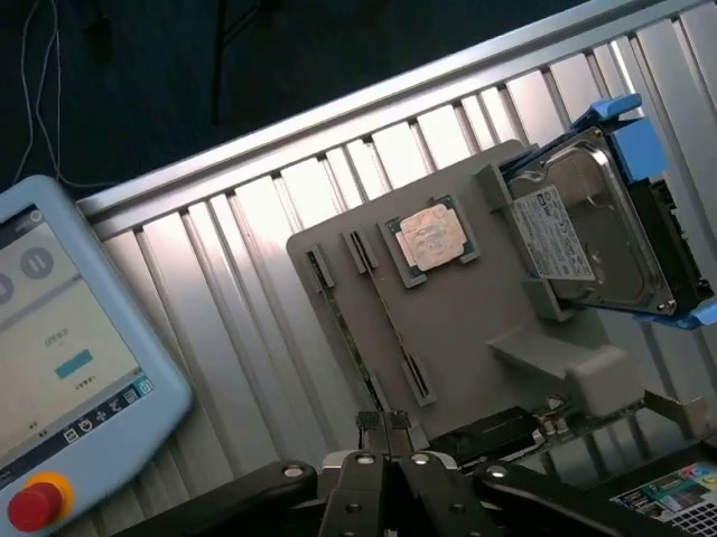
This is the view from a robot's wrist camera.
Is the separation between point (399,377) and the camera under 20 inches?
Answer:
Yes
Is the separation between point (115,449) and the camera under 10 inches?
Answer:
No
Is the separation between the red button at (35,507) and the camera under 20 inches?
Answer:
Yes
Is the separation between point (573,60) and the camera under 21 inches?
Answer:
Yes
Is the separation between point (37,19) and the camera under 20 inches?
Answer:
No
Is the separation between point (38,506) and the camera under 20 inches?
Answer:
Yes
